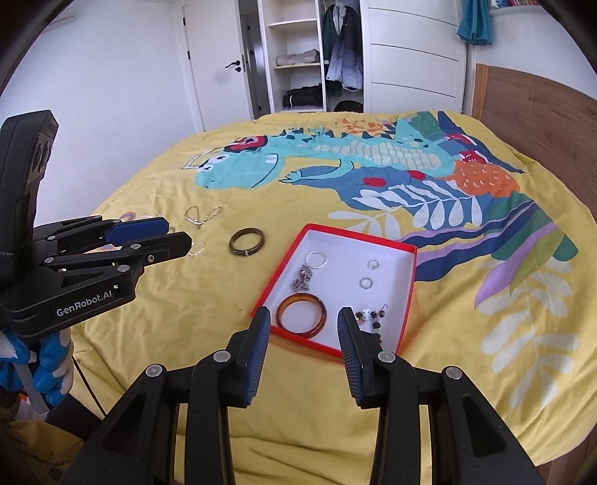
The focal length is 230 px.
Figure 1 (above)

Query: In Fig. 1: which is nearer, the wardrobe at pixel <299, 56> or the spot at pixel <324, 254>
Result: The spot at pixel <324, 254>.
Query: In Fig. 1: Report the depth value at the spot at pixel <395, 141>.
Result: 77.2 centimeters.
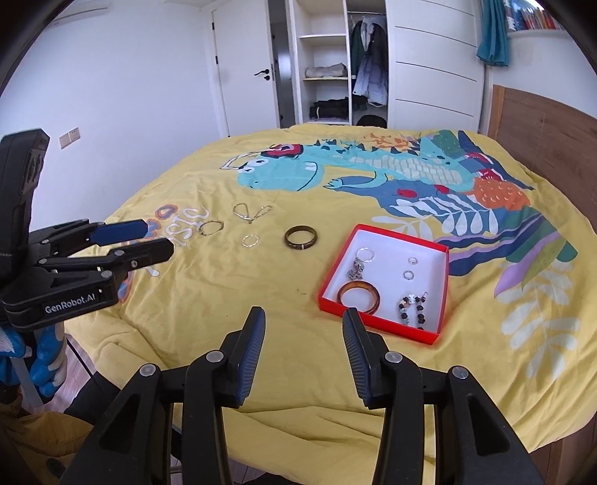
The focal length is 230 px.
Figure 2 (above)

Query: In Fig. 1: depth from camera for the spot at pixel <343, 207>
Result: 49.3 centimeters.
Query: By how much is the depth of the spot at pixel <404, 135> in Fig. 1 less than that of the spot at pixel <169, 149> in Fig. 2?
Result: 86.7 centimeters.
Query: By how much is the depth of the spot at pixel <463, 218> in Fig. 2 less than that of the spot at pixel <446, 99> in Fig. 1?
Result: 59.6 centimeters.
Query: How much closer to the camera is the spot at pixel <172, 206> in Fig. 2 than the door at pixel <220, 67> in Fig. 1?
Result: 78.1 centimeters.
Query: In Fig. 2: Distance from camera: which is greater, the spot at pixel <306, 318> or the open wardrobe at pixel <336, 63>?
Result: The open wardrobe at pixel <336, 63>.
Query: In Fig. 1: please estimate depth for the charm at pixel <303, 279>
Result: 37.8 centimeters.
